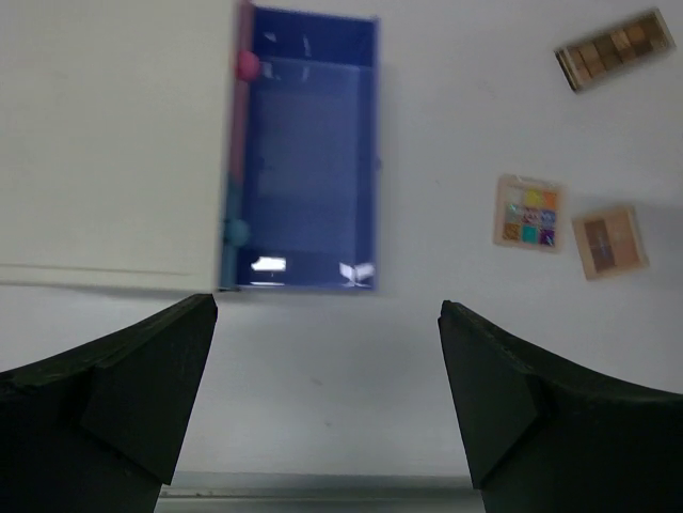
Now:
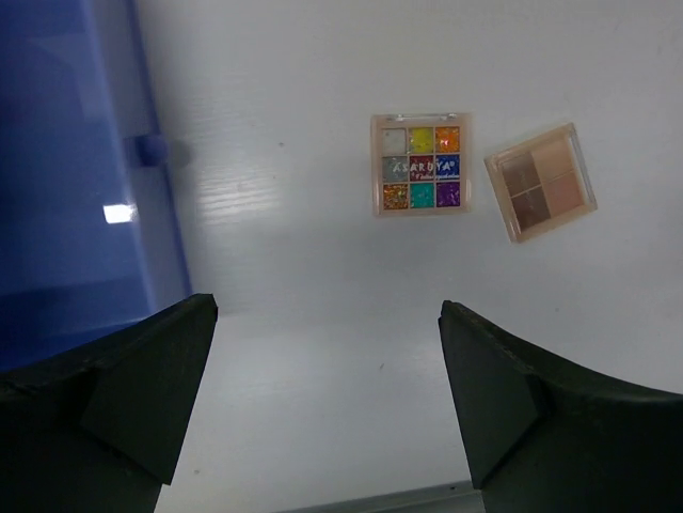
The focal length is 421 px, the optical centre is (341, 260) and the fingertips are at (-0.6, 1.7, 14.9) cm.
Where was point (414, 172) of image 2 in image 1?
[525, 218]
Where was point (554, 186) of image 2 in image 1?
[619, 246]
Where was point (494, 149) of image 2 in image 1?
[579, 213]
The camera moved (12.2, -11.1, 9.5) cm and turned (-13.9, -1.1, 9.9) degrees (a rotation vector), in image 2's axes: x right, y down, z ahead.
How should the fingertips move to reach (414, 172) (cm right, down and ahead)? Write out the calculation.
Match in image 1: (525, 218)
Lens distortion: small
With the camera's turn undone = (525, 218) rotated by (13.9, 1.1, -9.9) degrees = (527, 75)
Disparity in x = 527 - 414 = 113 px
Pixels from centre = 527 - 341 = 186 px
Depth = (focal length * move right - pixels from centre * move ahead) / disparity = (421 * 12.2 - 186 * 9.5) / 113 = (5136.2 - 1767) / 113 = 3369.2 / 113 = 29.8 cm
Right of the camera = (x - centre x) * depth / focal length = (414 - 341) * 29.8 / 421 = 5.2 cm
Down from the camera = (y - centre y) * depth / focal length = (172 - 260) * 29.8 / 421 = -6.2 cm
Offset = (right, down, depth) - fingertips = (5.2, -6.2, 29.8) - (-0.6, 1.7, 14.9) = (5.8, -7.9, 14.9) cm
Between the fingers? no
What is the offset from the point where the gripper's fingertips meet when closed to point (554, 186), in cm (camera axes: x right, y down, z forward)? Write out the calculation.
Match in image 1: (619, 246)
Lens distortion: small
With the camera's turn undone = (619, 246) rotated by (13.9, 1.1, -9.9) degrees = (630, 88)
Disparity in y = 88 - 186 = -98 px
Pixels from centre = 88 - 260 = -172 px
Depth = (focal length * move down - pixels from centre * move ahead) / disparity = (421 * (-11.1) - (-172) * 9.5) / (-98) = (-4673.1 - (-1634)) / (-98) = -3039.1 / (-98) = 31.0 cm
Right of the camera = (x - centre x) * depth / focal length = (554 - 341) * 31.0 / 421 = 15.7 cm
Down from the camera = (y - centre y) * depth / focal length = (186 - 260) * 31.0 / 421 = -5.4 cm
Offset = (right, down, depth) - fingertips = (15.7, -5.4, 31.0) - (-0.6, 1.7, 14.9) = (16.3, -7.1, 16.1) cm
Between the fingers? no
